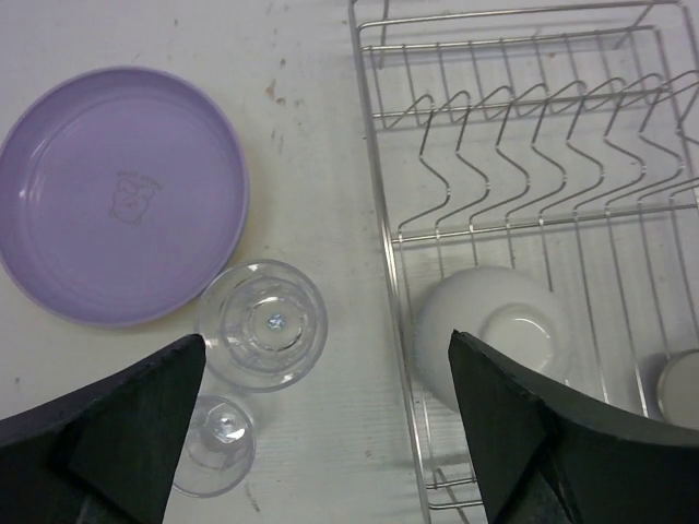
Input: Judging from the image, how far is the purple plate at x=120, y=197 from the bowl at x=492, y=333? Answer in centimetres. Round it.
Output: 30
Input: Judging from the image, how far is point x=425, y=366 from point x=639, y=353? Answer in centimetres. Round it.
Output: 21
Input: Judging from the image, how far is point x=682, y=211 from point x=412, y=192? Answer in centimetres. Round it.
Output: 26
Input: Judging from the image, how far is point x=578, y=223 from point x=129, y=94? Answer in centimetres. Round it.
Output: 40
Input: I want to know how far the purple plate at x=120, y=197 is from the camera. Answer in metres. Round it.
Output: 0.34
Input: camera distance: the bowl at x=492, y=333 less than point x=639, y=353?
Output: yes
